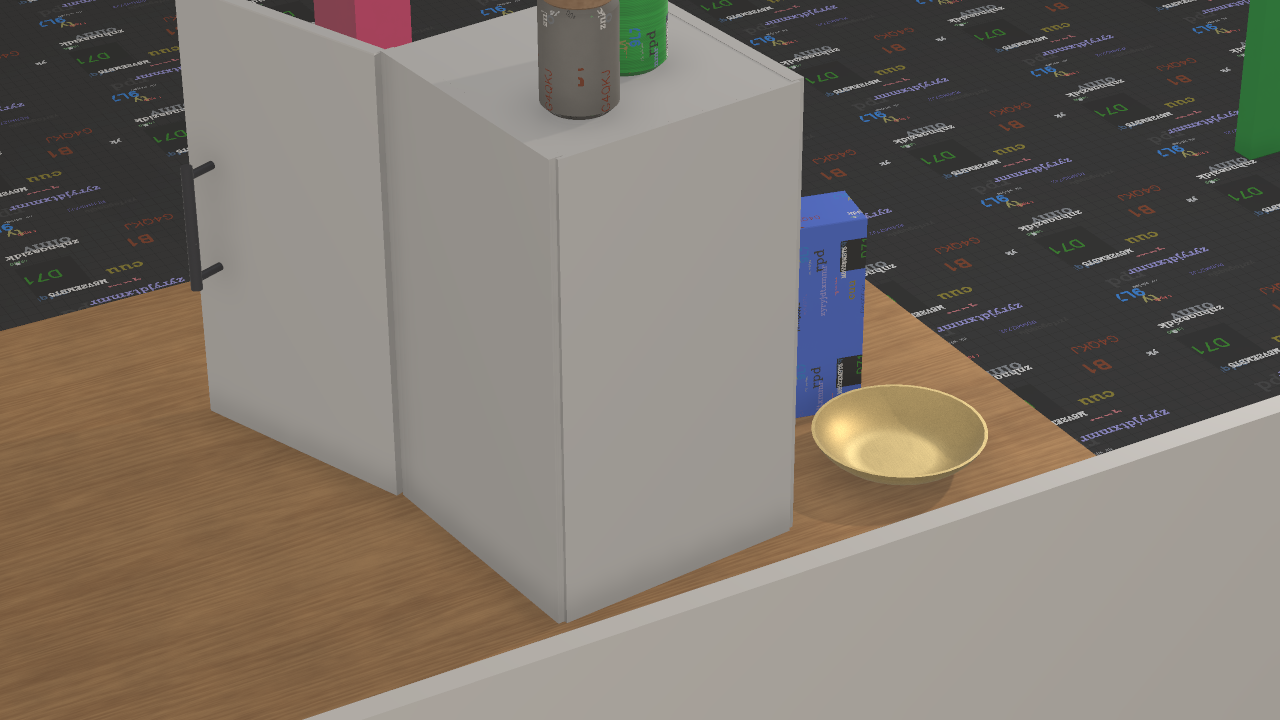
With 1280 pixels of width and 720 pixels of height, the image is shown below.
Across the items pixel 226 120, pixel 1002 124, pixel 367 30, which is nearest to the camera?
pixel 226 120

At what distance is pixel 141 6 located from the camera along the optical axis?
5.656 m

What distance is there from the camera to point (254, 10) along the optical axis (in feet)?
8.560

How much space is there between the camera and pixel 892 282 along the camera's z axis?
15.601ft

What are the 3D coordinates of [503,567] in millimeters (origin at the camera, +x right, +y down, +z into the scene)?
(-116, 177, 2639)

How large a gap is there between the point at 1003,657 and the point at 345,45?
0.733 metres

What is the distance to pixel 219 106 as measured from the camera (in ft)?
8.817

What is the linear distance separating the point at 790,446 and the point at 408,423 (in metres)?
0.335

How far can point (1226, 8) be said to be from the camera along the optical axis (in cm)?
563.0

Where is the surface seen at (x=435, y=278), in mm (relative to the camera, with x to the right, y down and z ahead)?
(-170, -68, 2580)

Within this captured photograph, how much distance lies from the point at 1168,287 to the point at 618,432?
236.4 centimetres

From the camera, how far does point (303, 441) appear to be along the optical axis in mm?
2806

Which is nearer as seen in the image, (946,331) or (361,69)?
(361,69)

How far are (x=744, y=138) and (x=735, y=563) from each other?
39.9 centimetres

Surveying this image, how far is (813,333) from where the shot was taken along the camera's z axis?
282.5 centimetres

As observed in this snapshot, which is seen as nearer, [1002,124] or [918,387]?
[918,387]

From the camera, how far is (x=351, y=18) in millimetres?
4441
